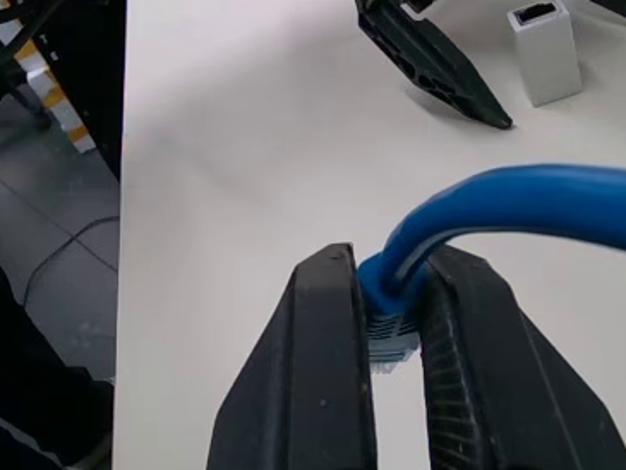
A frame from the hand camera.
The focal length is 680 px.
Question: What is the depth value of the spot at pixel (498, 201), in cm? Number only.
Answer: 6.0

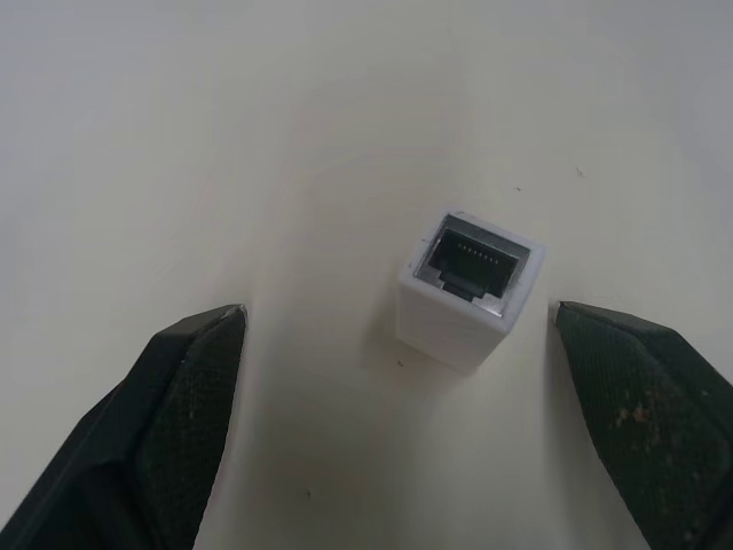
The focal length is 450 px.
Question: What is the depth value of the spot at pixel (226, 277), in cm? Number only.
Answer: 11.7

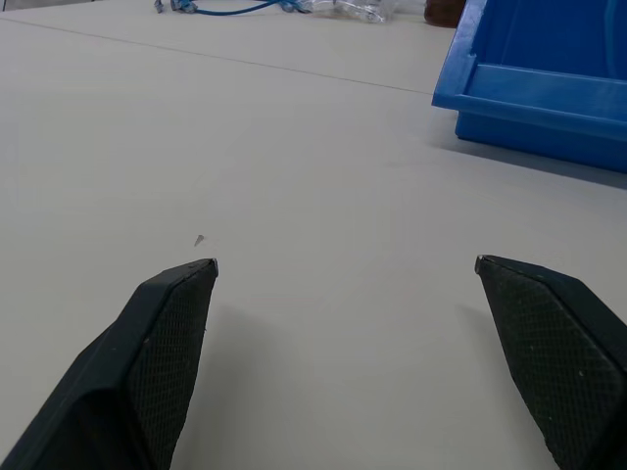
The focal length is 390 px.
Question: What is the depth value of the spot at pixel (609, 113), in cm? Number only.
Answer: 16.6

